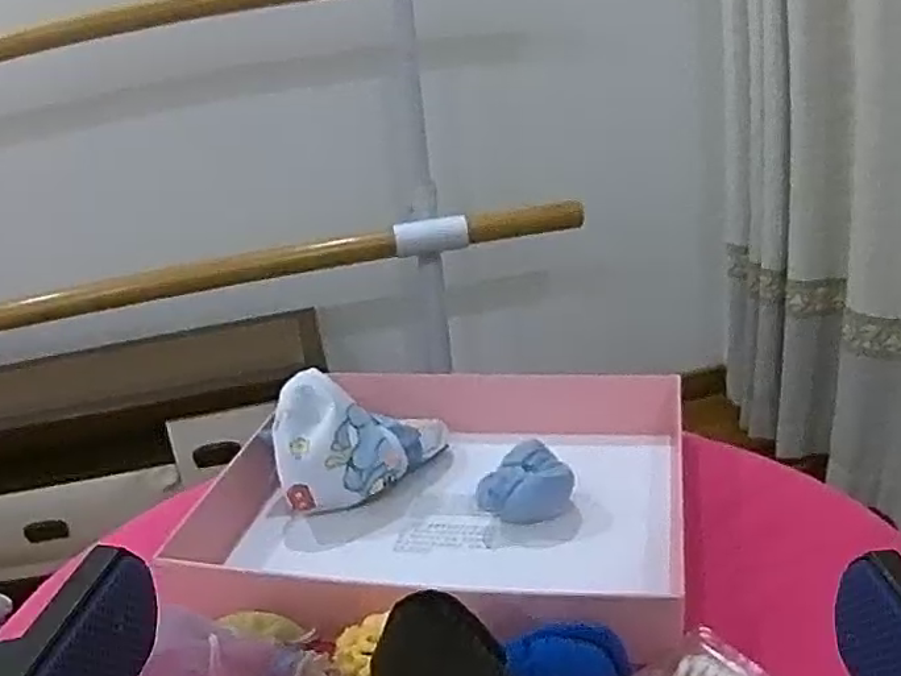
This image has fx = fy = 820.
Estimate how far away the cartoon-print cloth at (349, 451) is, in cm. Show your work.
Actual size: about 7.2 cm
Opposite edges: (324, 511), (367, 410)
Size in the image = sqrt((367 - 324)^2 + (511 - 410)^2) = 110 px
Distance from the camera = focal length * actual size / size in the image = 820 * 7.2 / 110 = 53.7 cm
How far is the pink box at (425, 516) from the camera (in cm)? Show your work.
Actual size: about 30.4 cm
Opposite edges: (189, 515), (683, 519)
Size in the image = sqrt((683 - 189)^2 + (519 - 515)^2) = 494 px
Distance from the camera = focal length * actual size / size in the image = 820 * 30.4 / 494 = 50.5 cm
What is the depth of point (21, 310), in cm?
127.6
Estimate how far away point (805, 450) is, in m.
1.683
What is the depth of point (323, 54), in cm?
157.2
